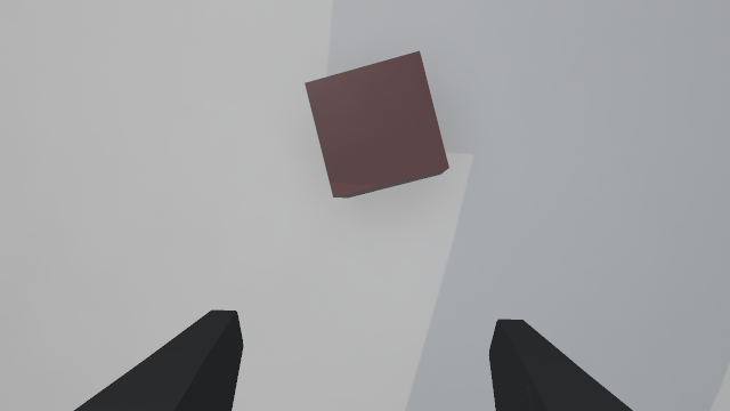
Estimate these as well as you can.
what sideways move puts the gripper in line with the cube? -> Looks like 0.002 m to the right.
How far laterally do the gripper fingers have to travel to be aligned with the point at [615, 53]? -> That's 0.142 m to the right.
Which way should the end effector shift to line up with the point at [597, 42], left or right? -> Pretty sure it's right.
